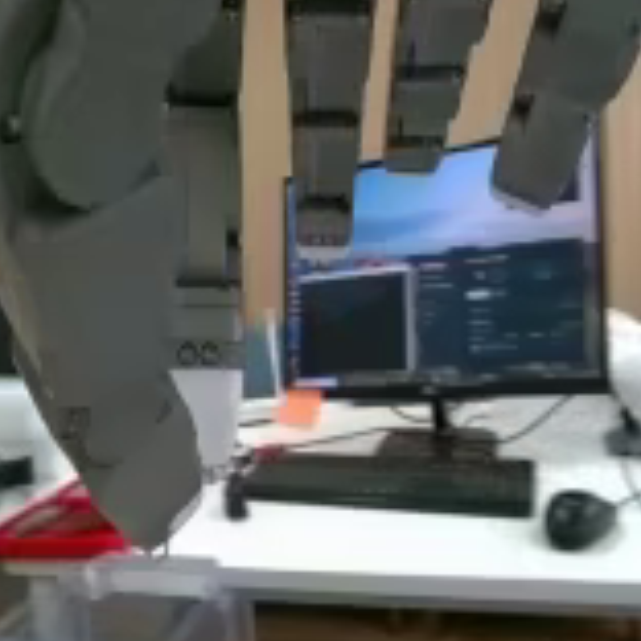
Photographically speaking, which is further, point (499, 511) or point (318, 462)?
point (318, 462)

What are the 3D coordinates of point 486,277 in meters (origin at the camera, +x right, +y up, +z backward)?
(0.274, 0.053, -0.945)

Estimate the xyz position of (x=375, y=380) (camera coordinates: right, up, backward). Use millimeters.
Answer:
(97, -80, -1000)

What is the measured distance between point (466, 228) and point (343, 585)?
528 millimetres

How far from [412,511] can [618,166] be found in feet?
6.620

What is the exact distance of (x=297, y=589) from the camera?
2.079 feet

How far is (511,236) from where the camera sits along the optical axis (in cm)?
93.5

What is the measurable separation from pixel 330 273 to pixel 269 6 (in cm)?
205.1

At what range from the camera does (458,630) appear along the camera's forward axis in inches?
73.25

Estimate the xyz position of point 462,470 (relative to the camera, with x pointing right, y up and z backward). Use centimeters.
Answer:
(21.0, -16.8, -84.1)

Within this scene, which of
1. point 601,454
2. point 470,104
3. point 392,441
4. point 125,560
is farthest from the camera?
point 470,104

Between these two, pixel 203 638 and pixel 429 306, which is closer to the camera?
pixel 203 638

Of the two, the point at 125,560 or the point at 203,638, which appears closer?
the point at 203,638

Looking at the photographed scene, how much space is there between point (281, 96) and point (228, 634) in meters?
2.626

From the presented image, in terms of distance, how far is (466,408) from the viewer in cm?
123.2

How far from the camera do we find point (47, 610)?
32.4cm

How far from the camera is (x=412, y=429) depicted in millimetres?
1083

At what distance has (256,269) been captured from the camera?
9.249 ft

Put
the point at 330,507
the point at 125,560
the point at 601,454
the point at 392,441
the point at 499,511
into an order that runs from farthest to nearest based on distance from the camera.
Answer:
the point at 392,441 → the point at 601,454 → the point at 330,507 → the point at 499,511 → the point at 125,560

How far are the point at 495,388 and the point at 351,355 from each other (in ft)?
0.815

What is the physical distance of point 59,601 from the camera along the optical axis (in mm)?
327

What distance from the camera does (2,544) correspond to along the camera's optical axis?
717 millimetres

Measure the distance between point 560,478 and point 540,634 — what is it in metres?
1.110
